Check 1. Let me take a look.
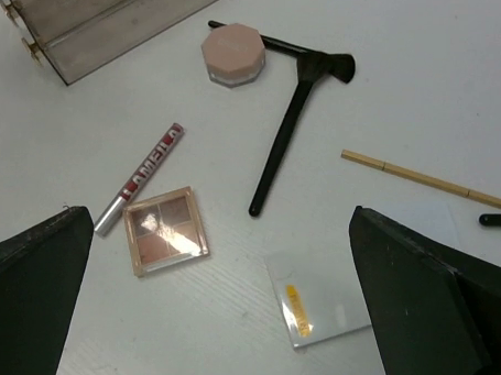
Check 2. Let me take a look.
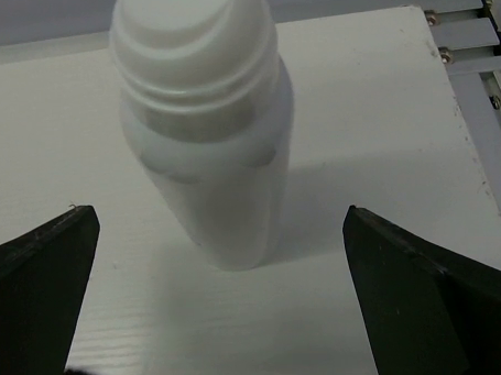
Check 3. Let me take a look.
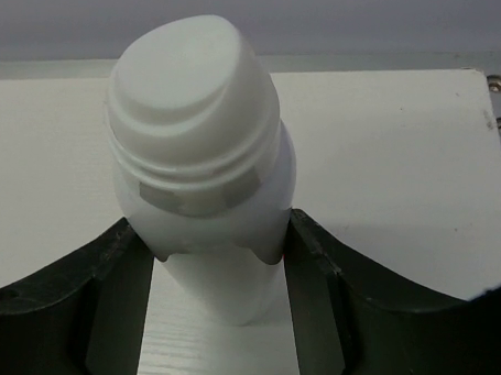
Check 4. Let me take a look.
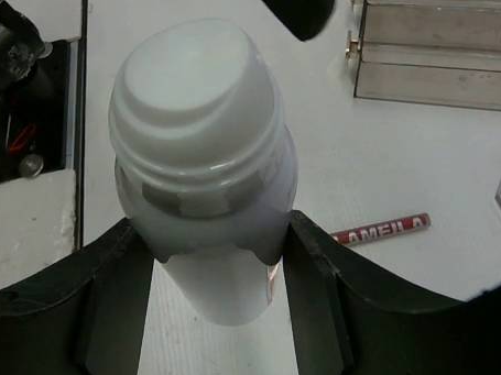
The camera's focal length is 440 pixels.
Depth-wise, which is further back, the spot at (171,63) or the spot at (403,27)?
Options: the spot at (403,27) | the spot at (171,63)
the spot at (403,27)
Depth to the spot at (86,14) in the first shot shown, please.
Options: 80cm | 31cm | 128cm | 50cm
50cm
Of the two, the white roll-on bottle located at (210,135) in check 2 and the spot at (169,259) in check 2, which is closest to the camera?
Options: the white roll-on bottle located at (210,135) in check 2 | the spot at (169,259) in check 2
the white roll-on bottle located at (210,135) in check 2
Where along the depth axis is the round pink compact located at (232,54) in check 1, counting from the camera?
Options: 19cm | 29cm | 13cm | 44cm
44cm
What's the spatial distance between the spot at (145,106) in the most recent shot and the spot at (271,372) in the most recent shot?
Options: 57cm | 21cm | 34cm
34cm
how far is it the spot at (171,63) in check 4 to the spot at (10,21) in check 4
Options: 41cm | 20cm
41cm
